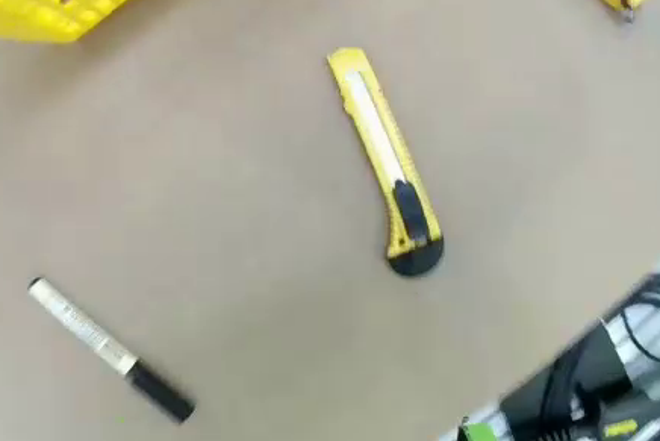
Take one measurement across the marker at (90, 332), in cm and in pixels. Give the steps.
Real size ≈ 13.8 cm
Opposite edges: (32, 282), (188, 416)
Size in pixels = √((188 − 32)² + (416 − 282)²) = 206 px
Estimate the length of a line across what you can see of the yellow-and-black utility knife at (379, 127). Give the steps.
Real size ≈ 14.4 cm
Opposite edges: (356, 49), (423, 274)
Size in pixels = √((423 − 356)² + (274 − 49)²) = 235 px
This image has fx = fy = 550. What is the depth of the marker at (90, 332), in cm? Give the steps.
Distance from the camera = focal length × real size / size in pixels = 550 × 13.8 / 206 = 36.8 cm
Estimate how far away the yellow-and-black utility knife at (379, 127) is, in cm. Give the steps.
Distance from the camera = focal length × real size / size in pixels = 550 × 14.4 / 235 = 33.7 cm
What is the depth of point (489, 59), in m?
0.312
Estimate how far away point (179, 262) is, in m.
0.342
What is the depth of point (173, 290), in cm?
34.5
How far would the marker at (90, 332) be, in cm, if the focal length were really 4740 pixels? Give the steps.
Distance from the camera = focal length × real size / size in pixels = 4740 × 13.8 / 206 = 317.5 cm
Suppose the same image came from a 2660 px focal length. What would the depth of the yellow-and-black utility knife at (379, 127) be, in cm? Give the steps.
Distance from the camera = focal length × real size / size in pixels = 2660 × 14.4 / 235 = 163.0 cm
